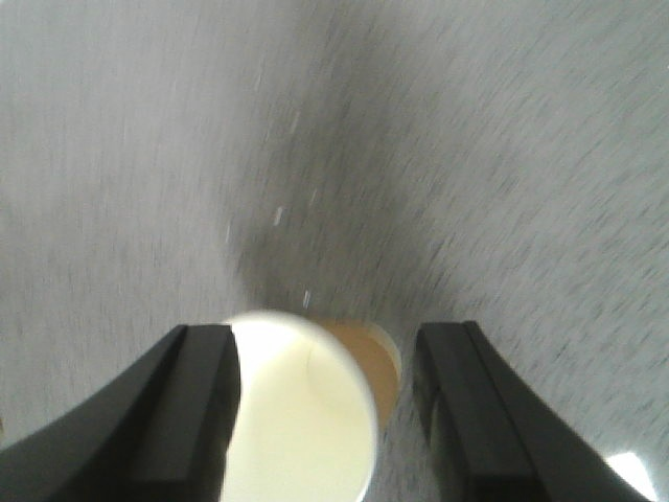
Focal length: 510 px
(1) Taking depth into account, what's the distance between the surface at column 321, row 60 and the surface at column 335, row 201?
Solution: Estimated: 10 centimetres.
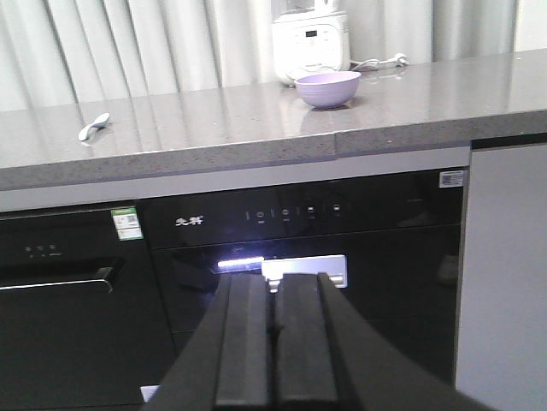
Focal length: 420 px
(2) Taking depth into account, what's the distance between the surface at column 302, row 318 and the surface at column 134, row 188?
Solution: Estimated: 73 centimetres.
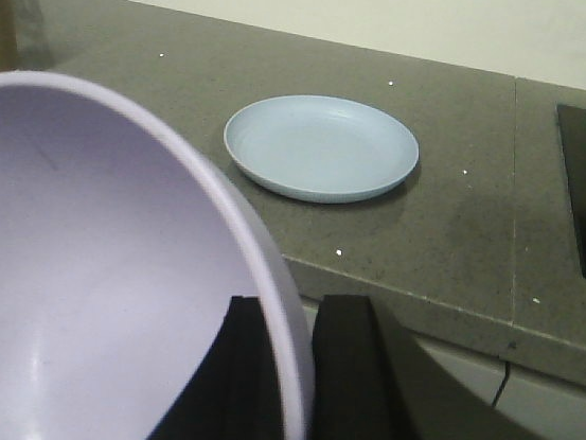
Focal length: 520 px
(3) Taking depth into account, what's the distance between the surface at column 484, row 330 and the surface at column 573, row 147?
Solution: Estimated: 37 centimetres.
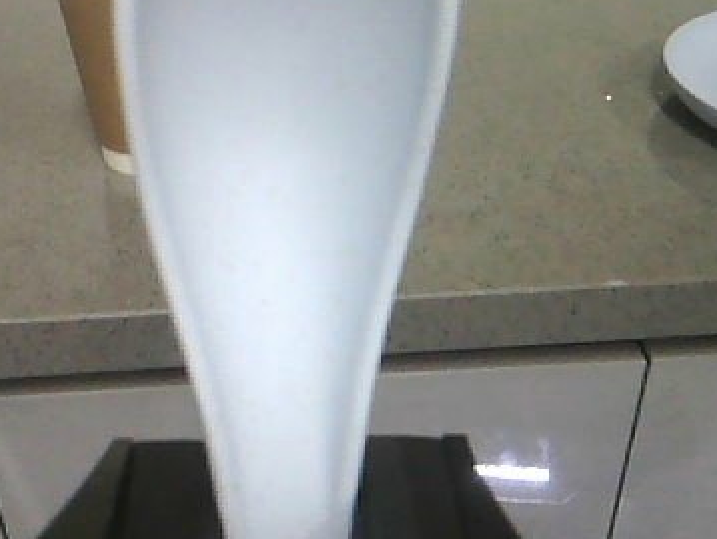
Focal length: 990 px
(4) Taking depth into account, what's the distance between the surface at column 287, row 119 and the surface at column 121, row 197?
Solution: Estimated: 52 centimetres.
